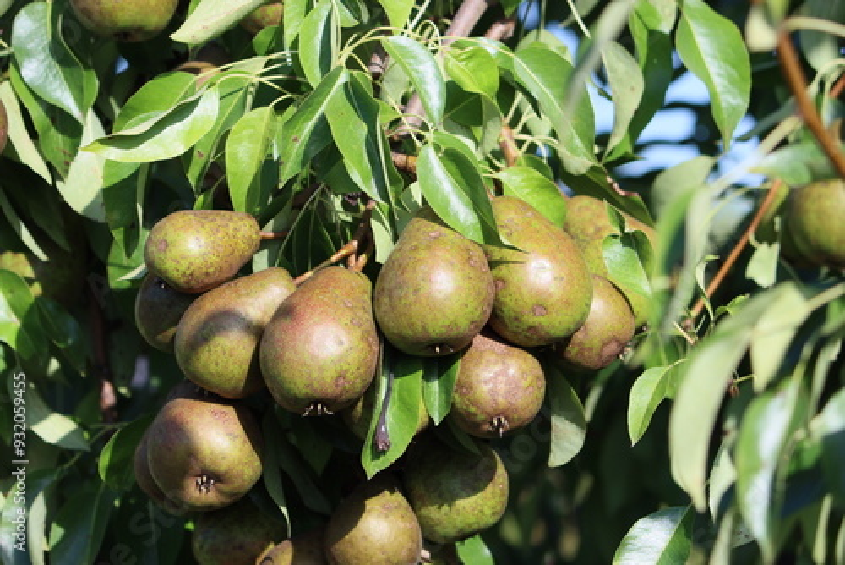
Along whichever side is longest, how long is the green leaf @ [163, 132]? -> About 7.2 cm.
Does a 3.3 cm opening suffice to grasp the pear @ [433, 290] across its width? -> Nope.
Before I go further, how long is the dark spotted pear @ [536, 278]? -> About 7.4 cm.
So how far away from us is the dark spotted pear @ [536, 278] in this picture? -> About 85.2 cm.
